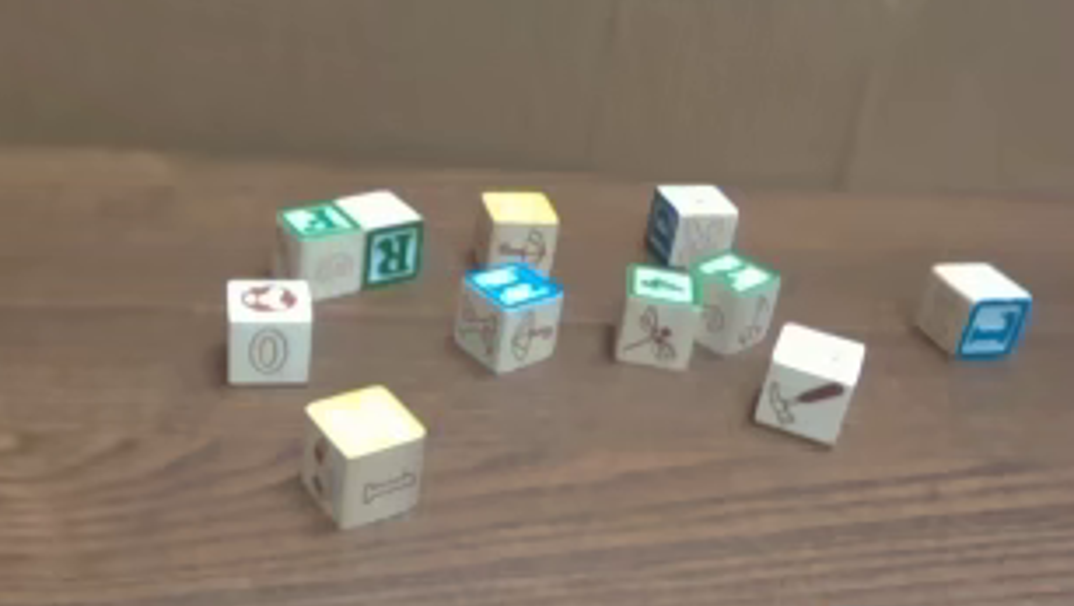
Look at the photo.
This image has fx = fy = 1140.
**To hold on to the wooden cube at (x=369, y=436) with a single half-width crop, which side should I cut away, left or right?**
right

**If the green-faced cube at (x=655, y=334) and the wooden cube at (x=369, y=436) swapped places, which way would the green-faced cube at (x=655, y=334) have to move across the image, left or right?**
left

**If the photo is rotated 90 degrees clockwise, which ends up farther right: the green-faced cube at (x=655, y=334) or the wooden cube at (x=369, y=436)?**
the green-faced cube

